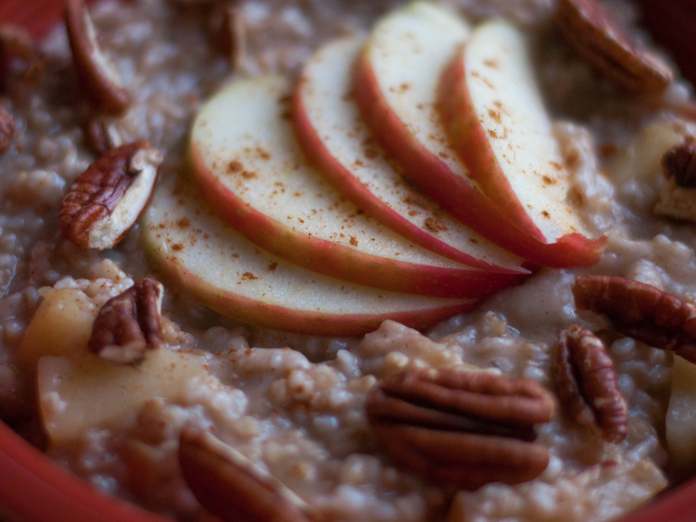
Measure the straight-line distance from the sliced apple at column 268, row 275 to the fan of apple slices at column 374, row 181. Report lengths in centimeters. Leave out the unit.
2.6
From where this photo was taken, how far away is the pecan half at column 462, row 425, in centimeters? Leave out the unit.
18.9
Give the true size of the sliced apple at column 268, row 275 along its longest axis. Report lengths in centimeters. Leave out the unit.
5.9
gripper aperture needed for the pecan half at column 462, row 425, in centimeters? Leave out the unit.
1.8
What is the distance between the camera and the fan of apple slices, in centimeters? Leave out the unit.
22.1
